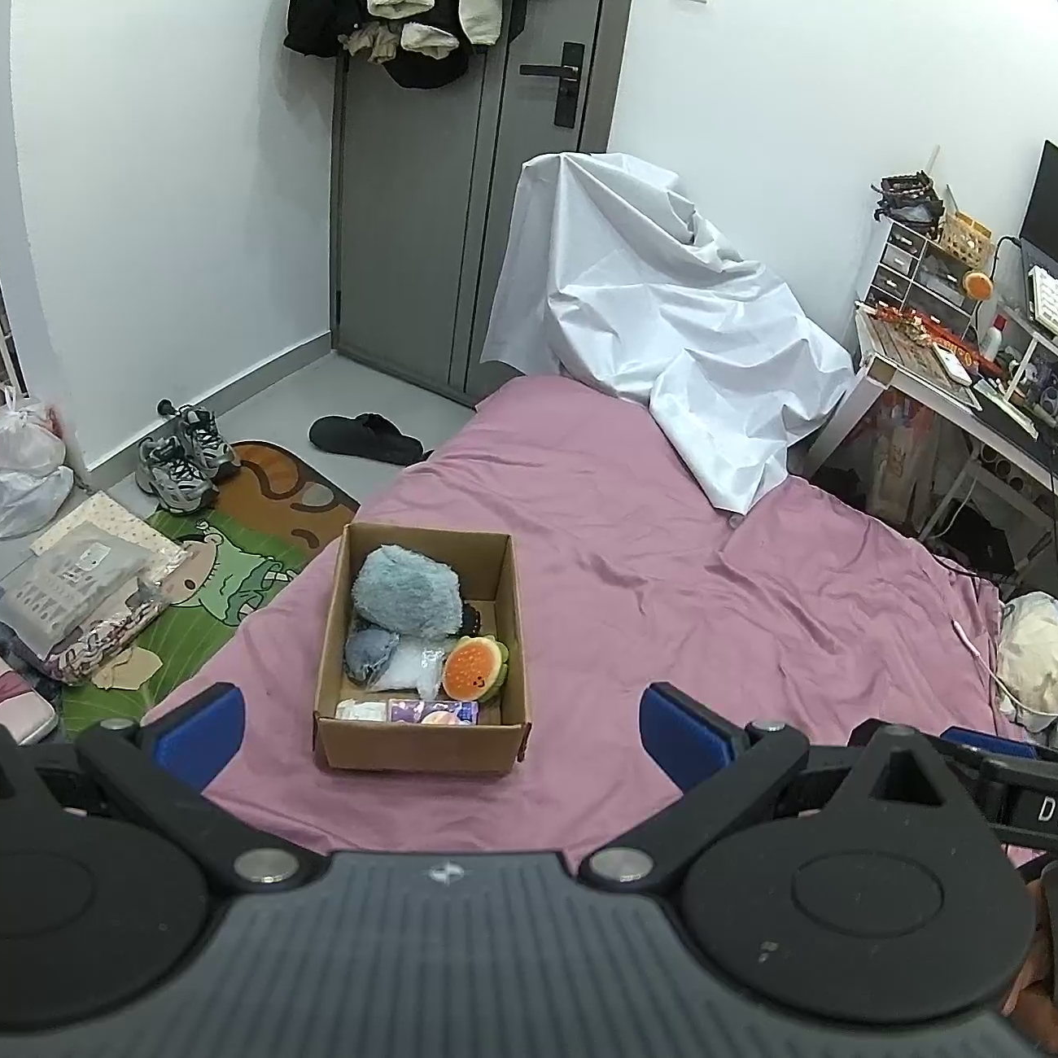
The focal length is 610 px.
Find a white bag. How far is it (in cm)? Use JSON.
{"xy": [413, 672], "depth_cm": 50.6}
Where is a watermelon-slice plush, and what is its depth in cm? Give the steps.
Pixel: (474, 669)
Endpoints: (475, 636), (475, 701)
Size in the image = 701 − 636 = 65 px
Actual size ≈ 5.3 cm
Depth = focal length × actual size / size in the image = 610 × 5.3 / 65 = 49.7 cm
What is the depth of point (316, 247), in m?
1.581
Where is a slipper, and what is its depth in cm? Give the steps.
Pixel: (369, 437)
Endpoints: (311, 426), (423, 446)
Size in the image = √((423 − 311)² + (446 − 426)²) = 114 px
Actual size ≈ 28.9 cm
Depth = focal length × actual size / size in the image = 610 × 28.9 / 114 = 154.6 cm
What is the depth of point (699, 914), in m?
0.049
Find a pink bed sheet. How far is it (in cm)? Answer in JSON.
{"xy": [694, 585], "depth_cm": 62.9}
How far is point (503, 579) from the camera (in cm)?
56.0
